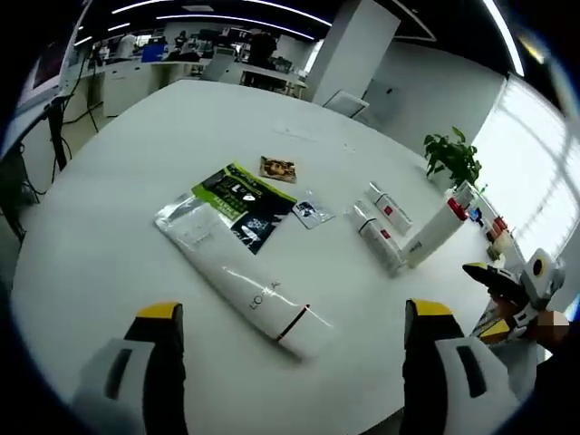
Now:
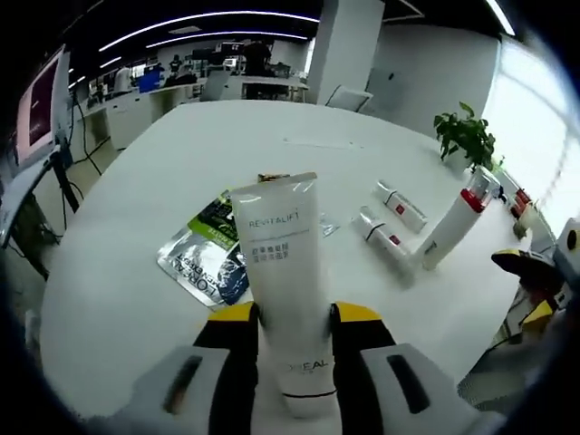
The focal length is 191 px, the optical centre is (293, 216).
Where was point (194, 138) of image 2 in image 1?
[198, 112]
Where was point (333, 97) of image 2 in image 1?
[332, 100]
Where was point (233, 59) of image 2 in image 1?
[237, 45]
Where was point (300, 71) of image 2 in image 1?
[300, 69]
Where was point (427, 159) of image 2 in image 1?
[413, 173]
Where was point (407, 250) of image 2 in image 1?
[396, 244]
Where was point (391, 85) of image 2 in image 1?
[388, 99]
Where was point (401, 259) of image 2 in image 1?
[391, 251]
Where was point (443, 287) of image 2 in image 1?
[423, 284]
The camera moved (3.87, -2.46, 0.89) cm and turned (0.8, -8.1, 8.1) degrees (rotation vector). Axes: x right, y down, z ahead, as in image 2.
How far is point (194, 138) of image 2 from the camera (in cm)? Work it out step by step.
Same point in image 1: (198, 112)
Lens distortion: too large to triangulate
Estimated depth ~ 43.2 cm
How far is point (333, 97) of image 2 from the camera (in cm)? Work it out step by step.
Same point in image 1: (332, 100)
Lens distortion: too large to triangulate
Estimated depth ~ 97.4 cm
